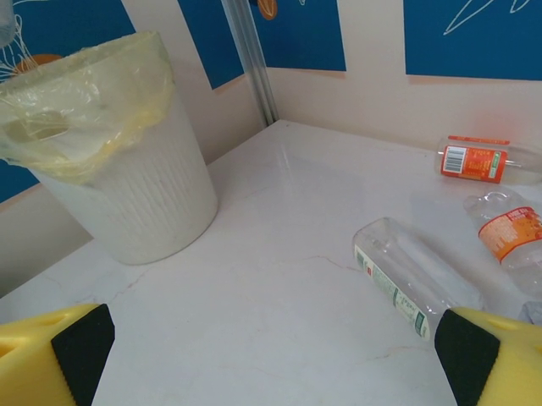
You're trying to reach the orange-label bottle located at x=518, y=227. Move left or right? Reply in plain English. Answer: Measured against the claw, the orange-label bottle located at x=518, y=227 lies right.
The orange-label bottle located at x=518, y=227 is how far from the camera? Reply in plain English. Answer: From the lens, the orange-label bottle located at x=518, y=227 is about 33.9cm away.
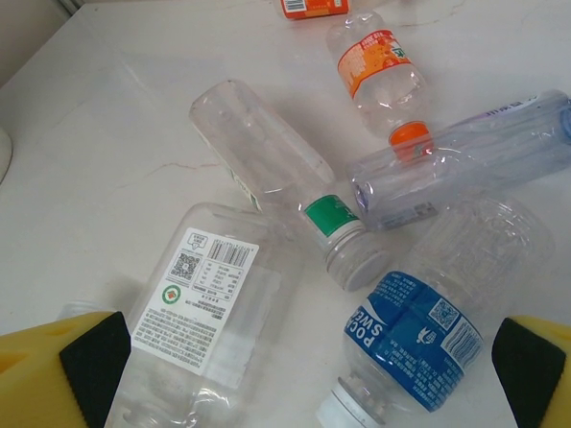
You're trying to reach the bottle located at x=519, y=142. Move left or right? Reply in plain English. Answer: Measured against the claw, the bottle located at x=519, y=142 lies right.
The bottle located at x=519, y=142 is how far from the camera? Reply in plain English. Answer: From the lens, the bottle located at x=519, y=142 is about 24.7cm away.
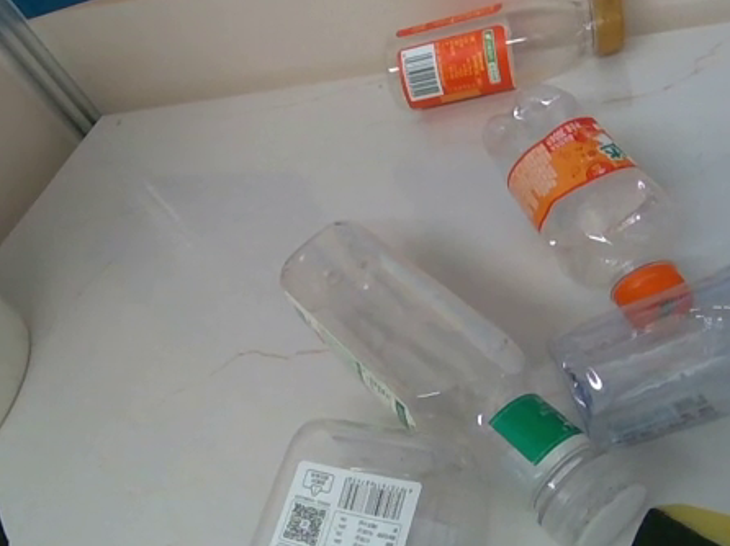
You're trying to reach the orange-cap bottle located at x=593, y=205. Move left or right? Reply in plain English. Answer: Measured against the claw, the orange-cap bottle located at x=593, y=205 lies right.
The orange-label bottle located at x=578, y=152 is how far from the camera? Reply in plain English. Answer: From the lens, the orange-label bottle located at x=578, y=152 is about 33.1cm away.
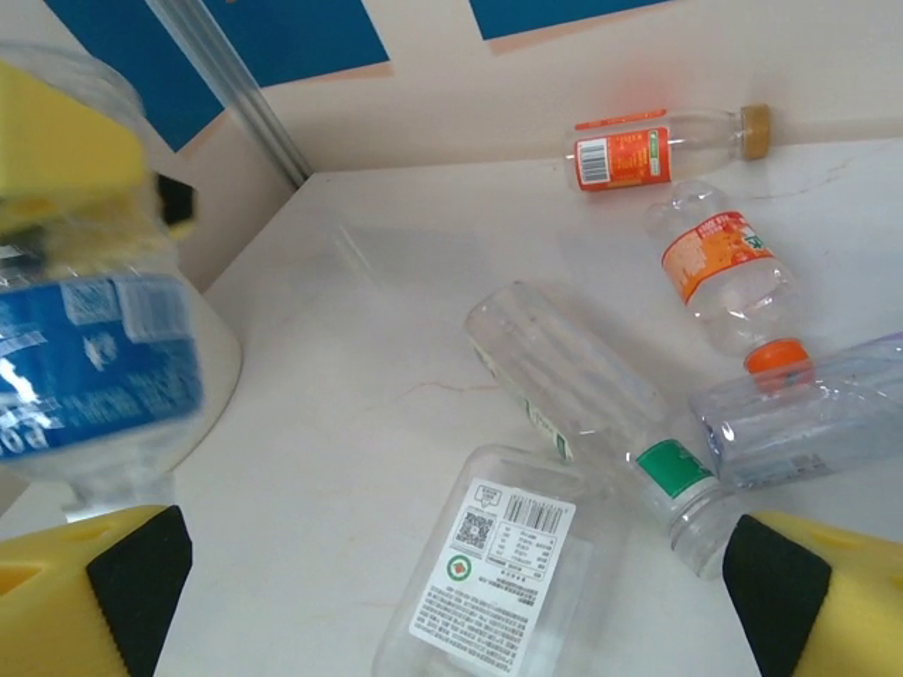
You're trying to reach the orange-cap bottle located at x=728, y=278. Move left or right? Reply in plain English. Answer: Measured against the claw, the orange-cap bottle located at x=728, y=278 lies right.
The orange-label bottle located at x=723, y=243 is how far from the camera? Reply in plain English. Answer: From the lens, the orange-label bottle located at x=723, y=243 is about 34.0cm away.
